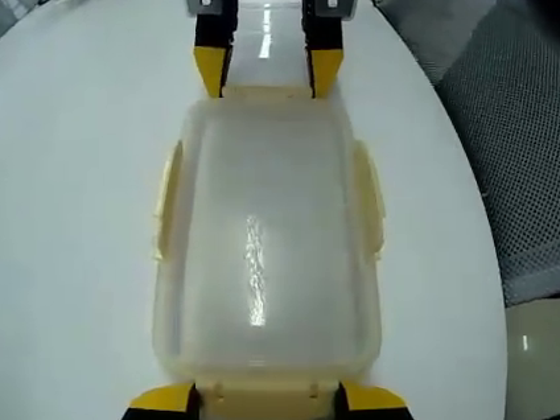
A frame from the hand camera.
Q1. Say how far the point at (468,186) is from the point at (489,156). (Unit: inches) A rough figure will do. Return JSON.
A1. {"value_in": 3}

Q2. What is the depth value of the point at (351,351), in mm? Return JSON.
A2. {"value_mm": 113}

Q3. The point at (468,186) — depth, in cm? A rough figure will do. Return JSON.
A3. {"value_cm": 17}

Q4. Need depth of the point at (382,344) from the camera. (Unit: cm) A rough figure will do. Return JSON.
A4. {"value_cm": 12}

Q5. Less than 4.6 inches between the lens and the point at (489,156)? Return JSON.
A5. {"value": false}

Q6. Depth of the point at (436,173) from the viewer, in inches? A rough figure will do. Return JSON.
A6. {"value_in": 7}

